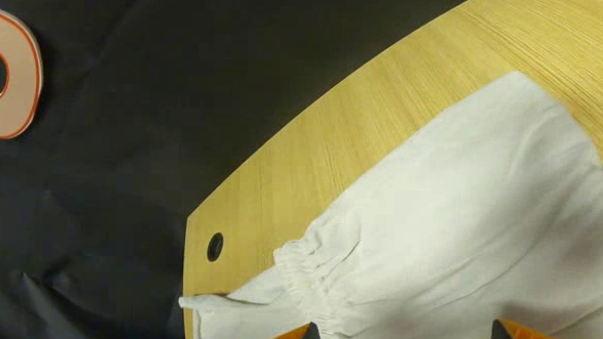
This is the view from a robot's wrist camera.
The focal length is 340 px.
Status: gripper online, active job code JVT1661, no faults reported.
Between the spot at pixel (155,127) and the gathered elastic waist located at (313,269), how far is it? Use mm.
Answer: 351
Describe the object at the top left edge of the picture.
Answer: It is a partly visible, rounded peach-coloured object with an orange rim and a dark centre.
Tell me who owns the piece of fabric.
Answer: I can't tell who owns the fabric from the photo.
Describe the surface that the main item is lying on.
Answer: It is lying on a light wood-grain tabletop with a curved edge.
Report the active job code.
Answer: JVT1661
